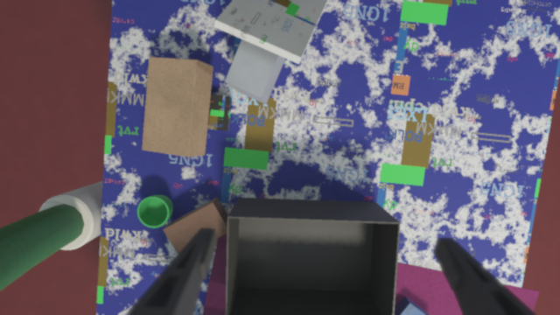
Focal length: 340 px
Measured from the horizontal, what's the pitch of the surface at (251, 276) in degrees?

0

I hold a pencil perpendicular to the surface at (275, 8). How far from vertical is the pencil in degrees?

45

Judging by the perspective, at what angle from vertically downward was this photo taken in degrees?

6

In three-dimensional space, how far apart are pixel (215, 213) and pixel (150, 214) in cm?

12

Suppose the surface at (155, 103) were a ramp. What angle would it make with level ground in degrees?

17

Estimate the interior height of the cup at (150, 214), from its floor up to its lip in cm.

3

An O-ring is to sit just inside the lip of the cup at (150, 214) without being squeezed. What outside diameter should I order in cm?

4

